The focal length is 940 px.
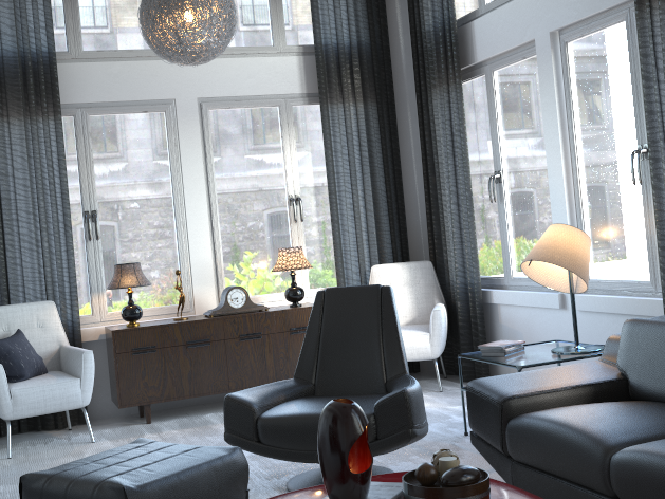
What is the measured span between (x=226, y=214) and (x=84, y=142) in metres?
1.08

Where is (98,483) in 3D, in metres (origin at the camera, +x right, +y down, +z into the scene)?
(-0.74, 0.74, 2.94)

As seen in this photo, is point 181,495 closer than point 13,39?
Yes

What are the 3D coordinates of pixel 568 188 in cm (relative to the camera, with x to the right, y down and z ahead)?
(133, -34, 530)

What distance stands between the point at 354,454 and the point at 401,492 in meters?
0.17

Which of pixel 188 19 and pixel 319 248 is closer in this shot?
pixel 188 19

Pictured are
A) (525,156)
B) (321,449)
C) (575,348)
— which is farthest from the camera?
(525,156)

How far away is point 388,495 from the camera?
2.64 metres

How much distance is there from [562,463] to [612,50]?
8.28 ft

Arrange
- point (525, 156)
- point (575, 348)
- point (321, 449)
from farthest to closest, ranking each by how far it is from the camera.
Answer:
point (525, 156) > point (575, 348) > point (321, 449)

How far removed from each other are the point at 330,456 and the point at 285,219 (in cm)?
414

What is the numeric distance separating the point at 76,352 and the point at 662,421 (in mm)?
3500

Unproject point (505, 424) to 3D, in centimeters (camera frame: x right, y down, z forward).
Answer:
(65, 66, 356)

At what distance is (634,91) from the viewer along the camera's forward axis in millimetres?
4693

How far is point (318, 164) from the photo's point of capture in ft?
22.1

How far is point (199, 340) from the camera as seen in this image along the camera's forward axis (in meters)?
5.88

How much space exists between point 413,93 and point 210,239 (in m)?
1.88

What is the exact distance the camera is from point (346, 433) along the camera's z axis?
257 cm

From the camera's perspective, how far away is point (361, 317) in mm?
4362

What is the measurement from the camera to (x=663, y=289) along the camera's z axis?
14.5ft

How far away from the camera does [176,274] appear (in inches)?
236

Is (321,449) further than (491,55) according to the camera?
No

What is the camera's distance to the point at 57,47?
6.11m
